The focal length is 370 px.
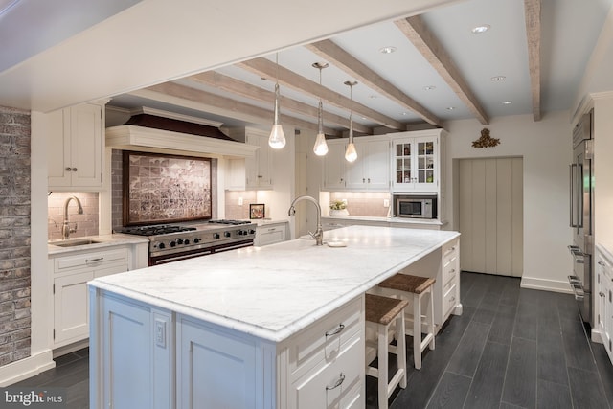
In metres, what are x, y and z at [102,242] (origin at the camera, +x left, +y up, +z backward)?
(1.81, -0.34, -3.27)

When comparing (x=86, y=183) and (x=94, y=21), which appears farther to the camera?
(x=86, y=183)

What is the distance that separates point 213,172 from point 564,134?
4779 millimetres

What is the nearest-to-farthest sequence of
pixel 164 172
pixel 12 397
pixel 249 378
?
pixel 249 378 → pixel 12 397 → pixel 164 172

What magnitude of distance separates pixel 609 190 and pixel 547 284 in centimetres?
220

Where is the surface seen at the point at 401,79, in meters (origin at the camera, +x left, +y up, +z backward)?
(-0.92, 1.22, -3.55)

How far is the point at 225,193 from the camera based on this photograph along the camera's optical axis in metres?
5.29

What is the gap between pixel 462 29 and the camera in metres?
2.49

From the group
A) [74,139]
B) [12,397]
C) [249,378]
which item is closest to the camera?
[249,378]

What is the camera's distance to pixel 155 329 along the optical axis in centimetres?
162

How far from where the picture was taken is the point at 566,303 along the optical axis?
4.42 metres

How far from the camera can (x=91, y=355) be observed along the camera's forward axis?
188 centimetres

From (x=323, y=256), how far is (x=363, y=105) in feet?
8.91

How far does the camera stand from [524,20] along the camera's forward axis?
2.34m

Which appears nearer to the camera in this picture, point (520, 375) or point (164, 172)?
point (520, 375)

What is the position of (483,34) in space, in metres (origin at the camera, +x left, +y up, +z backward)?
(-1.23, 1.19, -2.56)

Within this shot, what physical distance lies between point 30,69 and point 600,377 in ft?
13.4

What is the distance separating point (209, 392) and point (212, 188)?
392 cm

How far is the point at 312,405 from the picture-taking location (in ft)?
4.76

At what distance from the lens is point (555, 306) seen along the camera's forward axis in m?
4.27

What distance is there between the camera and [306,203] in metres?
6.58

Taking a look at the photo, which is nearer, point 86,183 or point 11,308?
point 11,308

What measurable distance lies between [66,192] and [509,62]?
4129 mm
